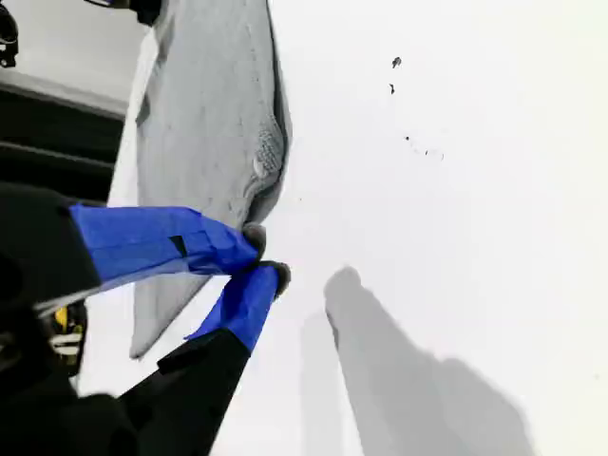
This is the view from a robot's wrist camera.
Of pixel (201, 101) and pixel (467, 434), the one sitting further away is pixel (201, 101).
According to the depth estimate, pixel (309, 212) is seven inches from the camera.
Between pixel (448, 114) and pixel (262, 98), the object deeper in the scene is pixel (262, 98).
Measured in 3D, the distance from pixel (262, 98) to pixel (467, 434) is seven inches.
